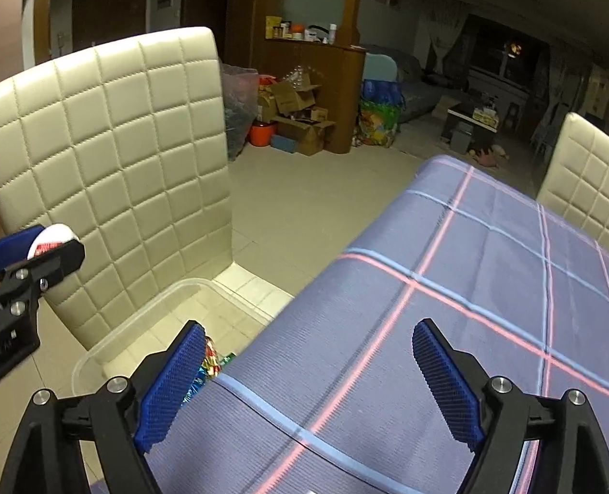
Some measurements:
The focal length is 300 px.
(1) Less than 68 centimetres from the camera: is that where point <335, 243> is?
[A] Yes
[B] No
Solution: B
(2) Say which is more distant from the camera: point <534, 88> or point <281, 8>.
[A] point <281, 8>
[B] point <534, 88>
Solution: B
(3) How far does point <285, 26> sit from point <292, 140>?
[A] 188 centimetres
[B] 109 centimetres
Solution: B
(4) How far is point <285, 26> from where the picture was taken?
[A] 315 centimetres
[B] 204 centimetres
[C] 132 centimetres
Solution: B
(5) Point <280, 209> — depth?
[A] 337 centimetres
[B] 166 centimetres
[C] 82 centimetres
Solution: B
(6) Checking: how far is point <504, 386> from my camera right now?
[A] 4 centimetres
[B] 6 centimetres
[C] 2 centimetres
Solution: B
